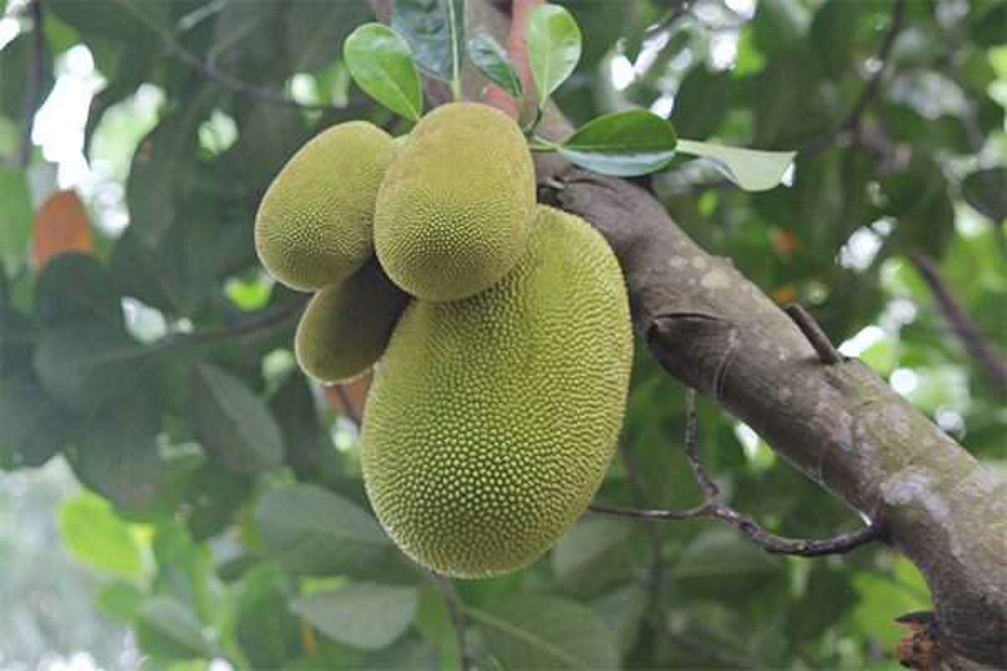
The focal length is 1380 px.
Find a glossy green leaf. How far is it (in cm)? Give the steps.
Location: (319, 530)
Opposite edges: (255, 514), (388, 549)
Apparent size = √((388 - 255)² + (549 - 514)²) = 138 px
Real size ≈ 15.4 cm
Distance from the camera = focal length × real size / apparent size = 1380 × 15.4 / 138 = 154.0 cm
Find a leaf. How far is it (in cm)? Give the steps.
Location: (165, 168)
Opposite edges: (138, 237), (205, 88)
Apparent size = √((205 - 138)² + (237 - 88)²) = 163 px
Real size ≈ 19.6 cm
Distance from the camera = focal length × real size / apparent size = 1380 × 19.6 / 163 = 165.9 cm
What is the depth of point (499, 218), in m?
1.105
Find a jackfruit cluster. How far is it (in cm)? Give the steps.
Location: (457, 331)
Opposite edges: (373, 126), (541, 552)
Apparent size = √((541 - 373)² + (552 - 126)²) = 458 px
Real size ≈ 37.8 cm
Distance from the camera = focal length × real size / apparent size = 1380 × 37.8 / 458 = 113.9 cm
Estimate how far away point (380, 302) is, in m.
1.218
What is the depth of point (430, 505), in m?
1.118
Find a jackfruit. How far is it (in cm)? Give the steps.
Location: (502, 408)
Opposite edges: (418, 562), (593, 230)
Apparent size = √((593 - 418)² + (562 - 230)²) = 375 px
Real size ≈ 30.9 cm
Distance from the camera = focal length × real size / apparent size = 1380 × 30.9 / 375 = 113.7 cm
